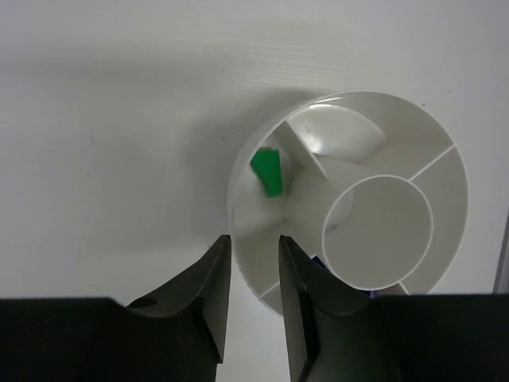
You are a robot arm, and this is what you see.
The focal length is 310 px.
<question>Of two statements, 'the divided white dish at (374, 95) is left of the centre' and 'the divided white dish at (374, 95) is right of the centre', which is true, the first or the second?
[a] the second
[b] the first</question>
<answer>[a] the second</answer>
<question>To approach the divided white dish at (374, 95), should a gripper at the image's centre head left or right in the picture?
[a] right
[b] left</question>
<answer>[a] right</answer>
